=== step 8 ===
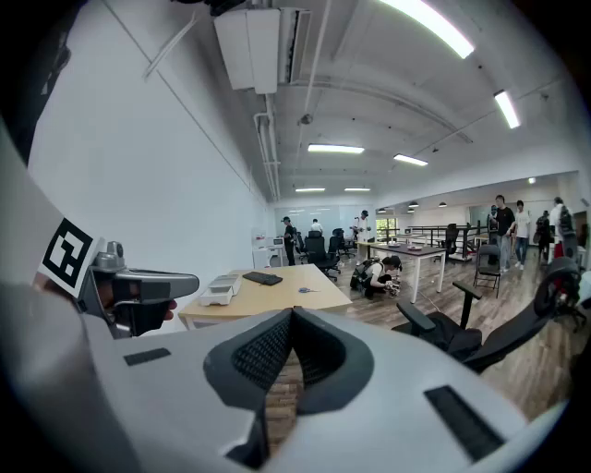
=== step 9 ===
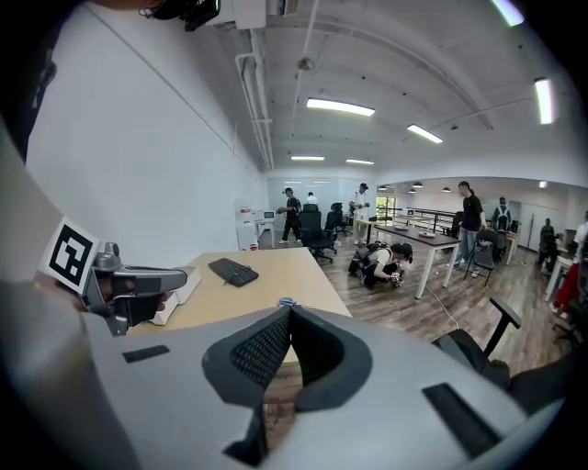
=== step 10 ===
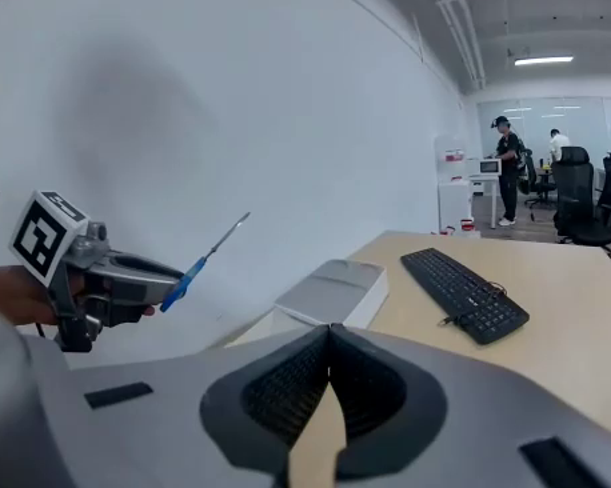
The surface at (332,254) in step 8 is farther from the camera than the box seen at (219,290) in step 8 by 230 centimeters.
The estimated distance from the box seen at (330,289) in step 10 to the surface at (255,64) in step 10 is 67 centimeters.
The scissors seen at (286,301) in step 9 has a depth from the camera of 56 centimeters.
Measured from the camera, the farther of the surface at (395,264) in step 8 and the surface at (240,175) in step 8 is the surface at (240,175) in step 8.
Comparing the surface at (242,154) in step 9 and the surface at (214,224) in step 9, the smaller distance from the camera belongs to the surface at (214,224) in step 9.
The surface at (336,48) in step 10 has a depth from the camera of 64 centimeters.
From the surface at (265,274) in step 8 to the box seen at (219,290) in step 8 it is 47 centimeters.
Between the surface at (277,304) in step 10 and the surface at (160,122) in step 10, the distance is 49 centimeters.
